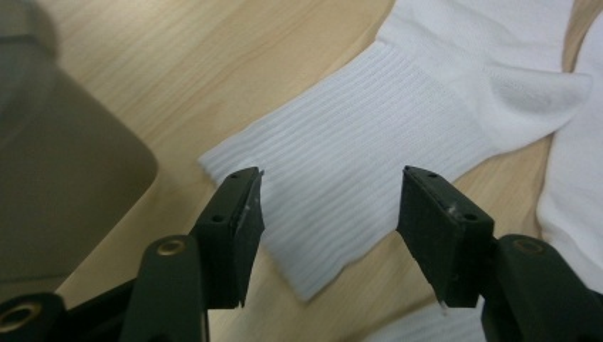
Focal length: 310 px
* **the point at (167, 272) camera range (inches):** 2
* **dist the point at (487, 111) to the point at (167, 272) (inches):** 6
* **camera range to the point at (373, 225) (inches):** 5
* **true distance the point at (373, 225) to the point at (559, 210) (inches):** 3
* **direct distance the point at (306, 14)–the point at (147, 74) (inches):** 3
